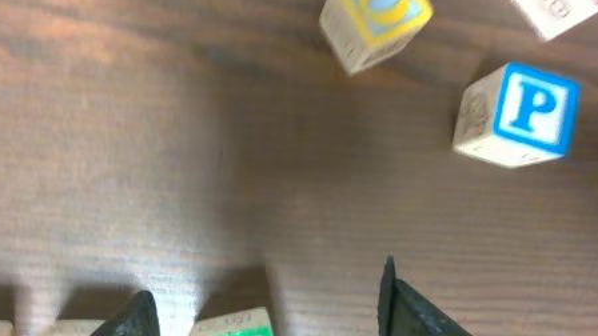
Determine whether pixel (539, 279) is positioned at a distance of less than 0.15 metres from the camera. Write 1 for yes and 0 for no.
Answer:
0
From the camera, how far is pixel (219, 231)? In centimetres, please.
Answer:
The camera is 17.6 centimetres from pixel (219, 231).
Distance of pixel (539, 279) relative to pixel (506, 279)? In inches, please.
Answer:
Straight line: 0.6 inches.
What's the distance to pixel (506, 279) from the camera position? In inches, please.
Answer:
Close to 7.4 inches.
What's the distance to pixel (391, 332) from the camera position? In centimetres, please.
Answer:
It's about 9.4 centimetres away.
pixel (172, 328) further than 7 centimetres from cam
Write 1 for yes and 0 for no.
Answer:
1
